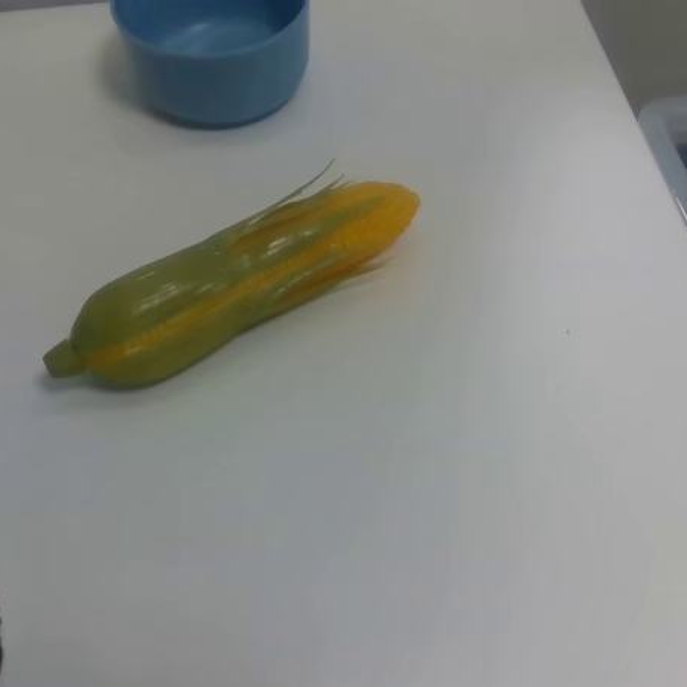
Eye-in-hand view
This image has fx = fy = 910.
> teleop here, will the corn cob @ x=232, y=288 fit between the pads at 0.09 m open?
Yes
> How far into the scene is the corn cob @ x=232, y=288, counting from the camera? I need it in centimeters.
About 43.1 cm
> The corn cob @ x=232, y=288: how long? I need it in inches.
About 7.8 in
